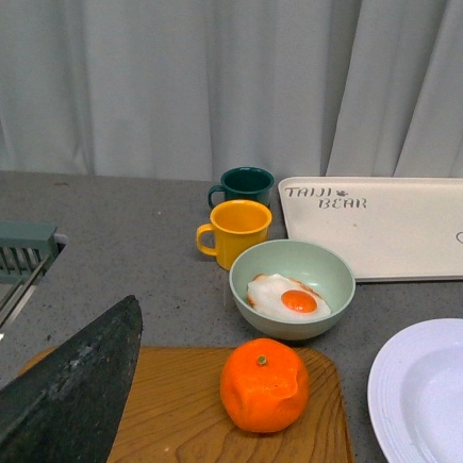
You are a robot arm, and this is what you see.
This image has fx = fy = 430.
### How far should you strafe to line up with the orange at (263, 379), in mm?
Left by 20 mm.

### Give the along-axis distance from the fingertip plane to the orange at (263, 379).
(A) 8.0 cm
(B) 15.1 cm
(B) 15.1 cm

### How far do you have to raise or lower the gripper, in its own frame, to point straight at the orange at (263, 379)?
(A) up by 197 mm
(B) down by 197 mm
(B) down by 197 mm

